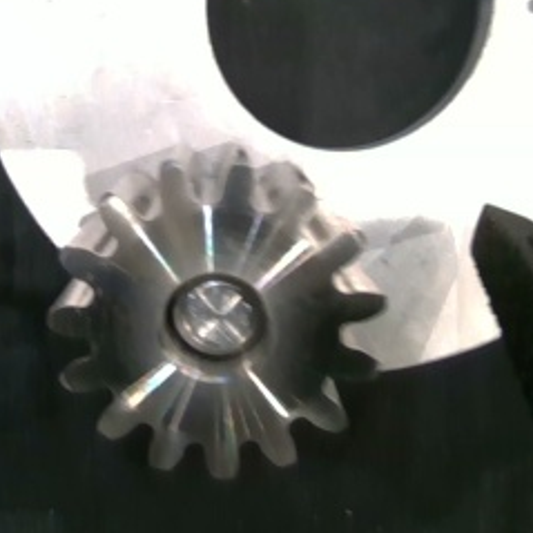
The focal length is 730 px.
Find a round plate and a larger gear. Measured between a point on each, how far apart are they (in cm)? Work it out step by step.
Round plate: at (110, 63), depth ≈ 12.7 cm
Larger gear: at (210, 333), depth ≈ 10.7 cm
Difference in the image plane ≈ 4.8 cm
Depth difference = 12.7 − 10.7 = 2.0 cm
Straight-line distance = √(difference in the image plane² + depth difference²) = √(4.8² + 2.0²) = 5.2 cm
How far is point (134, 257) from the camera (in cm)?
10.6
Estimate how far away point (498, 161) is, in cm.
13.0
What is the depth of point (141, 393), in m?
0.109
